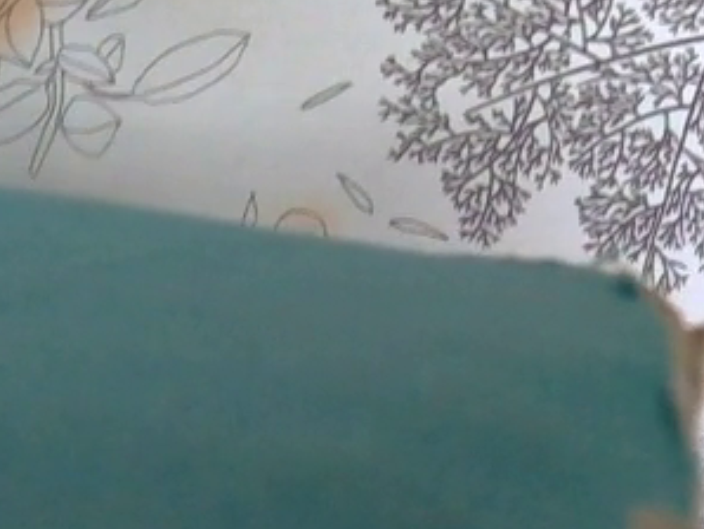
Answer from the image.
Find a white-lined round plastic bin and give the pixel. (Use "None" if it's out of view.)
None
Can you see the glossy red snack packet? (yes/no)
No
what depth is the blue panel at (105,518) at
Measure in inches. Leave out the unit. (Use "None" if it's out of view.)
4
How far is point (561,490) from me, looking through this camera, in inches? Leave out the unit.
5
